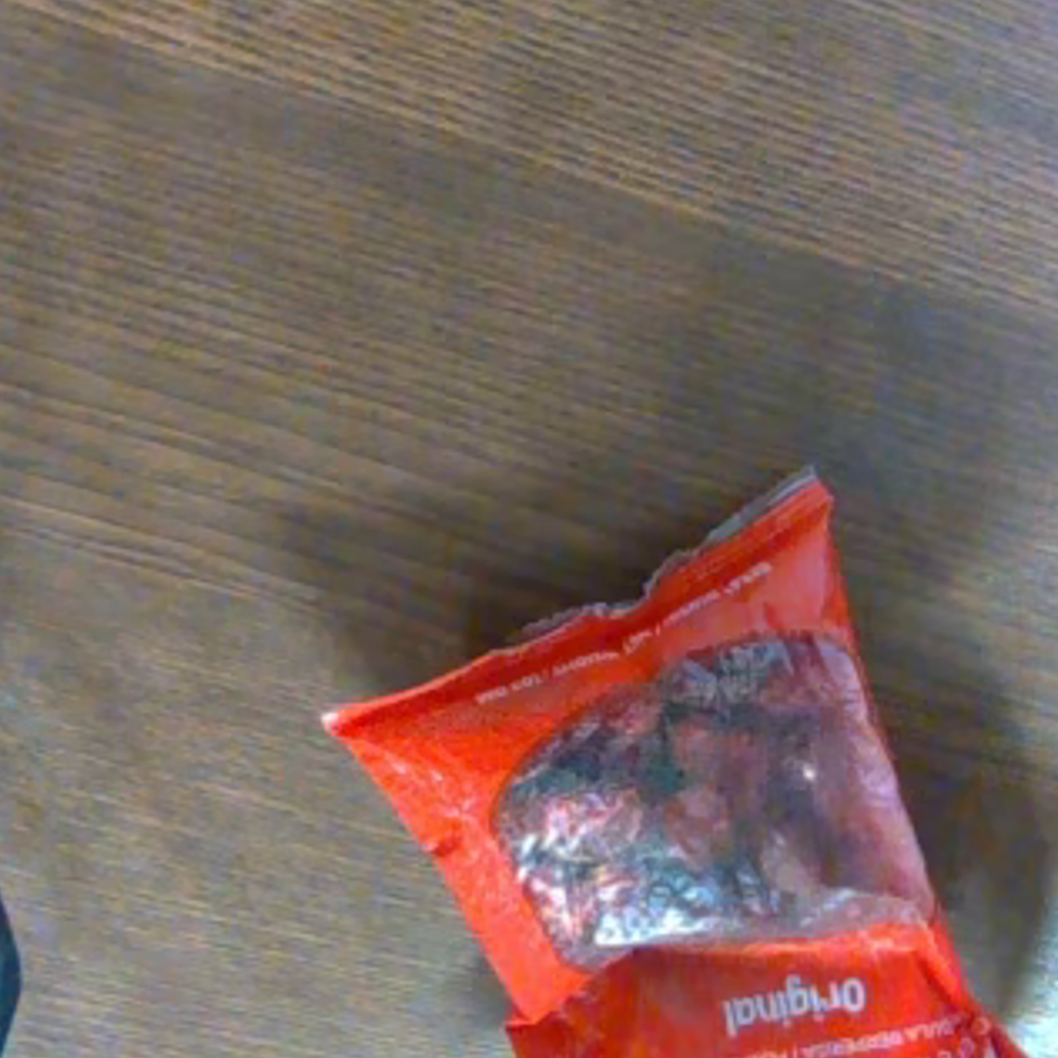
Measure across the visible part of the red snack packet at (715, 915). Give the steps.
Real span ≈ 9.5 cm
Opposite edges: (514, 1018), (905, 819)
Apparent span = √((905 - 514)² + (1018 - 819)²) = 439 px
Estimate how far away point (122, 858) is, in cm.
24.5
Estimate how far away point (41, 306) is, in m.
0.225
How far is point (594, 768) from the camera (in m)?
0.212
